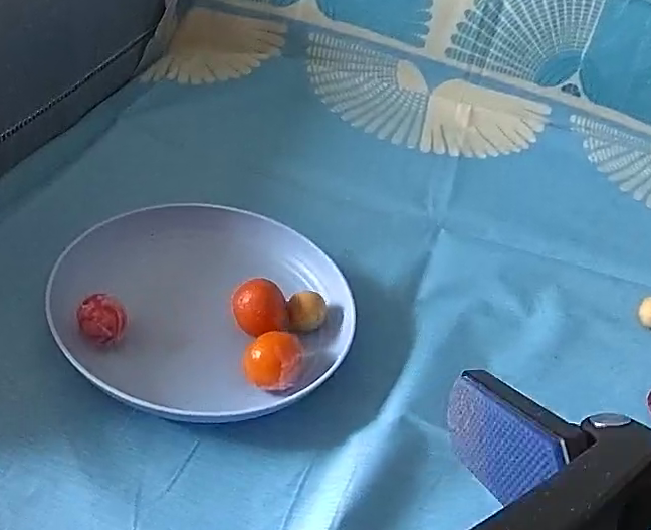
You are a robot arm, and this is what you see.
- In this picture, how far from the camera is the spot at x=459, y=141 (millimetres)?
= 713
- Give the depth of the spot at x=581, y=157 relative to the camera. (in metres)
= 0.716
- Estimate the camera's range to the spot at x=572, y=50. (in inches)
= 29.2
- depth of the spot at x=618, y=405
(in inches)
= 18.8
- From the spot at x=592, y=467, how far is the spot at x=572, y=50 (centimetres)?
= 73.7
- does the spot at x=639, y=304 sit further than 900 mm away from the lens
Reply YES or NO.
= NO
